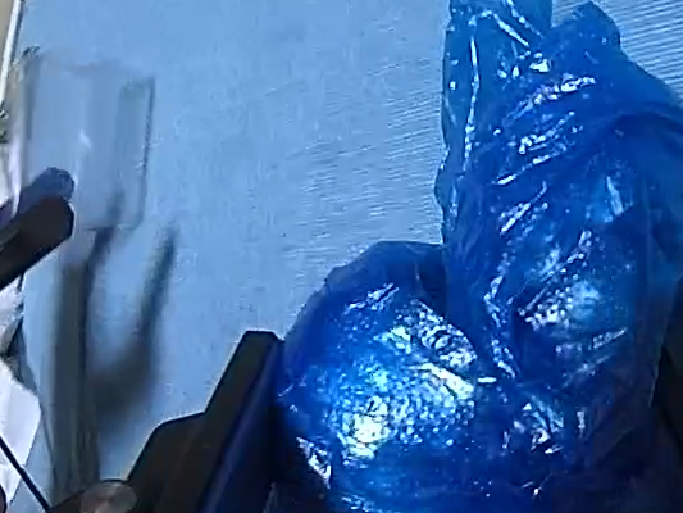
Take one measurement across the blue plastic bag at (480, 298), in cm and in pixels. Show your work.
Real span ~ 4.5 cm
Opposite edges: (359, 256), (656, 361)
Apparent span = sqrt((656 - 359)**2 + (361 - 256)**2) = 315 px
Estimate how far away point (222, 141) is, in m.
0.27
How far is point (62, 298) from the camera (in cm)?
39.1
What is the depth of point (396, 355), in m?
0.10
